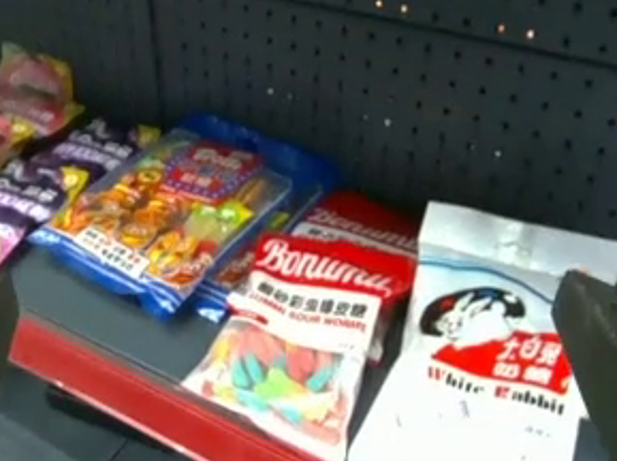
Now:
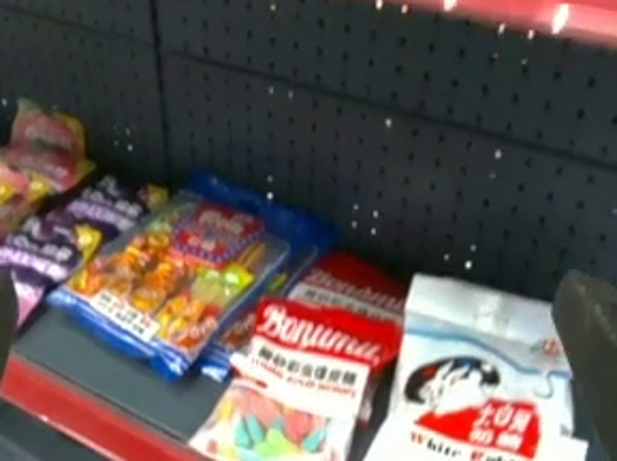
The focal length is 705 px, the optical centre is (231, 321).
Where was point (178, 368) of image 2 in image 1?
[170, 305]
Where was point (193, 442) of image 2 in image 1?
[186, 384]
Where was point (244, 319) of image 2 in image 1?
[242, 257]
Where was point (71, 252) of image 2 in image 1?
[56, 193]
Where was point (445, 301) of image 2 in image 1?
[462, 231]
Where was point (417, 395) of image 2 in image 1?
[434, 328]
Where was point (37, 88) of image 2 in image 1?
[21, 25]
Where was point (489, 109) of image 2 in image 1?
[512, 17]
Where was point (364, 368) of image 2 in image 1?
[374, 299]
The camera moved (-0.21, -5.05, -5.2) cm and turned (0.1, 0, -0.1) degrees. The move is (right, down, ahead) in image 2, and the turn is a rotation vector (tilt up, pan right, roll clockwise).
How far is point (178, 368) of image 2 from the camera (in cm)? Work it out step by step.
Match in image 1: (170, 305)
Lens distortion: small
Without the rotation = (170, 305) rotated by (-0.1, 0, 0.1) degrees = (170, 306)
Disparity in y = 306 - 368 = -62 px
Pixels from centre = 306 - 321 = -15 px
Depth = (focal length * move down - pixels from centre * move ahead) / disparity = (705 * (-5.05) - (-15) * (-5.2)) / (-62) = (-3560.25 - 78) / (-62) = -3638.25 / (-62) = 58.7 cm
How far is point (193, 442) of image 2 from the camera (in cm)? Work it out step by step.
Match in image 1: (186, 384)
Lens distortion: small
Without the rotation = (186, 384) rotated by (-0.1, 0, 0.1) degrees = (186, 385)
Disparity in y = 385 - 442 = -57 px
Pixels from centre = 385 - 321 = 64 px
Depth = (focal length * move down - pixels from centre * move ahead) / disparity = (705 * (-5.05) - 64 * (-5.2)) / (-57) = (-3560.25 - (-332.8)) / (-57) = -3227.45 / (-57) = 56.6 cm
